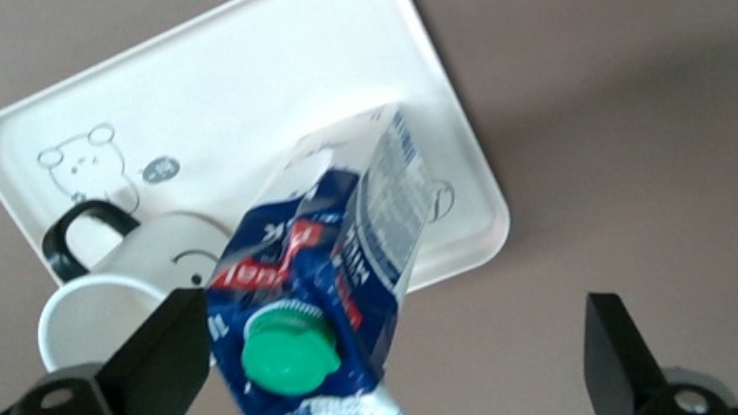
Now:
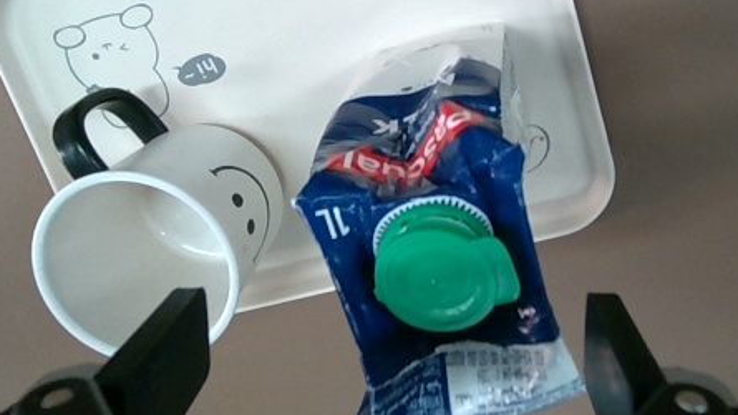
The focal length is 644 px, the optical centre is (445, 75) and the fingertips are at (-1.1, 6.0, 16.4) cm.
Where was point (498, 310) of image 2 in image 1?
[328, 377]
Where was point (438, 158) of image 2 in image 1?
[288, 269]
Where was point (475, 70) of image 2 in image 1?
[333, 181]
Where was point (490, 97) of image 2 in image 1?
[335, 207]
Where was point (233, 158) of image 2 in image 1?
[192, 242]
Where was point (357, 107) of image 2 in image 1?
[255, 215]
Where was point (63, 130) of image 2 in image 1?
[50, 243]
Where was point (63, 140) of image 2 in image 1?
[51, 251]
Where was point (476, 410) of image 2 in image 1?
out of view
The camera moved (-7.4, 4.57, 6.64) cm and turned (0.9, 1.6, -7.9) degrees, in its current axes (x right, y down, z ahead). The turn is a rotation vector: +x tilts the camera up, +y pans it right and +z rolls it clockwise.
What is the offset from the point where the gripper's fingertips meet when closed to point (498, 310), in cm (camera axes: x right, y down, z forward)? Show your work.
Match in image 1: (328, 377)
Lens distortion: small
Without the rotation = (328, 377) rotated by (-0.9, -1.6, 7.9) degrees = (267, 371)
Shift in x = 267 − 498 = -231 px
Pixels from centre = 267 − 445 = -178 px
Depth = (focal length × move right − pixels from centre × move ahead) / shift = (644 × (-7.4) − (-178) × 6.64) / (-231) = (-4765.6 − (-1181.92)) / (-231) = -3583.68 / (-231) = 15.5 cm
Right of the camera = (x − centre x) × depth / focal length = (498 − 445) × 15.5 / 644 = 1.3 cm
Down from the camera = (y − centre y) × depth / focal length = (310 − 75) × 15.5 / 644 = 5.7 cm
From the fingertips = (right, down, depth) − fingertips = (1.3, 5.7, 15.5) − (-1.1, 6.0, 16.4) = (2.4, -0.3, -0.9) cm
If I closed now, would that point be between the fingertips? maybe
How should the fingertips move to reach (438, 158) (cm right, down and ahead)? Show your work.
Match in image 1: (288, 269)
Lens distortion: small
Without the rotation = (288, 269) rotated by (-0.9, -1.6, 7.9) degrees = (242, 257)
Shift in x = 242 − 438 = -196 px
Pixels from centre = 242 − 445 = -203 px
Depth = (focal length × move right − pixels from centre × move ahead) / shift = (644 × (-7.4) − (-203) × 6.64) / (-196) = (-4765.6 − (-1347.92)) / (-196) = -3417.68 / (-196) = 17.4 cm
Right of the camera = (x − centre x) × depth / focal length = (438 − 445) × 17.4 / 644 = -0.2 cm
Down from the camera = (y − centre y) × depth / focal length = (158 − 75) × 17.4 / 644 = 2.2 cm
From the fingertips = (right, down, depth) − fingertips = (-0.2, 2.2, 17.4) − (-1.1, 6.0, 16.4) = (0.9, -3.8, 1.0) cm
If I closed now, would that point be between the fingertips? no
